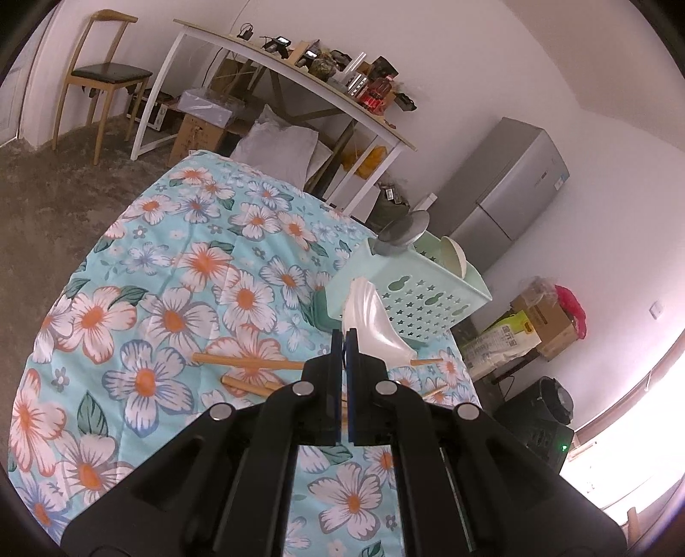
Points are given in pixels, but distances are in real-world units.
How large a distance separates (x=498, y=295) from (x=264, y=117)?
7.485 ft

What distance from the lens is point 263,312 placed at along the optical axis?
233mm

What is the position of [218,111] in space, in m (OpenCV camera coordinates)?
(-0.585, -0.749, 0.952)

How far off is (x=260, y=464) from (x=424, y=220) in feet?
0.650

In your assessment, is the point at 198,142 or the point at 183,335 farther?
the point at 198,142

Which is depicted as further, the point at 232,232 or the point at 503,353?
the point at 503,353

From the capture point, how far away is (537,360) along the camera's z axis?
1.438 metres

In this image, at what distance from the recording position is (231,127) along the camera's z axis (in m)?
1.092

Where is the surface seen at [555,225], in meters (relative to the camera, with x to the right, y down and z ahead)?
(1.856, -0.413, 1.738)

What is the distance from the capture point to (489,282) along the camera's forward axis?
219.2 cm

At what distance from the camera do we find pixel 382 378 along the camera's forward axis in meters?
0.088

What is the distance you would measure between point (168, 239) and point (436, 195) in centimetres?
230.5

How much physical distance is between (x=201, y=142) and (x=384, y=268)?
4.115 feet

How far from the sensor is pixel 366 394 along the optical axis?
0.080 m

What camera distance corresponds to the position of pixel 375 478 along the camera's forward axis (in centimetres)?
18.1

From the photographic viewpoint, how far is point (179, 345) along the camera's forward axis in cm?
16.3

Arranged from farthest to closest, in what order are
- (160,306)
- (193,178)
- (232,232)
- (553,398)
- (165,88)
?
(165,88)
(553,398)
(193,178)
(232,232)
(160,306)

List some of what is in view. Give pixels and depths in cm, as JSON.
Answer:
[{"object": "pale spoon bowl", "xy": [454, 257], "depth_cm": 27.0}, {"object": "white spoon", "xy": [370, 325], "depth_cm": 14.8}]
